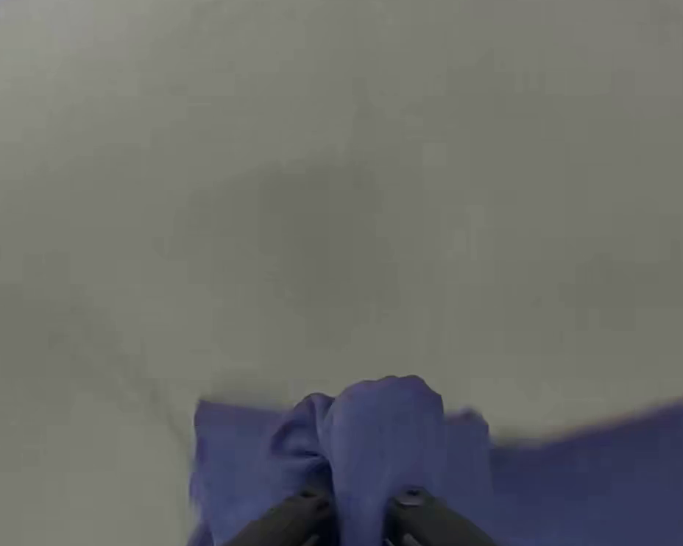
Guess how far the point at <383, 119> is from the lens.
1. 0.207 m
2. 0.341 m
2. 0.341 m
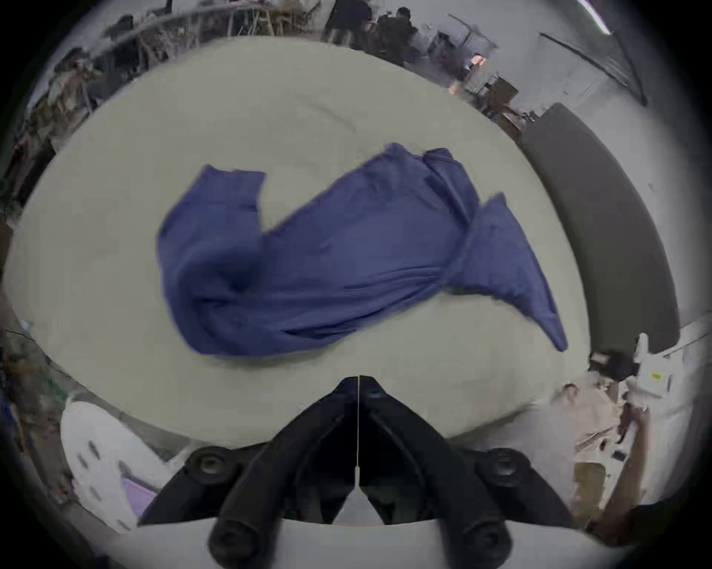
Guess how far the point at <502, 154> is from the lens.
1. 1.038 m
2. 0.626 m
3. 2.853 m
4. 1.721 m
2. 0.626 m
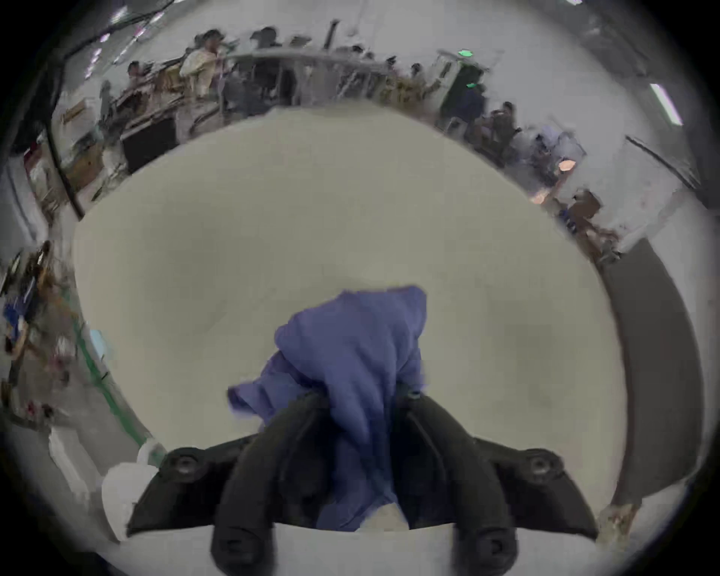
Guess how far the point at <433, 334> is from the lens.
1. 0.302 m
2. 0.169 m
1. 0.302 m
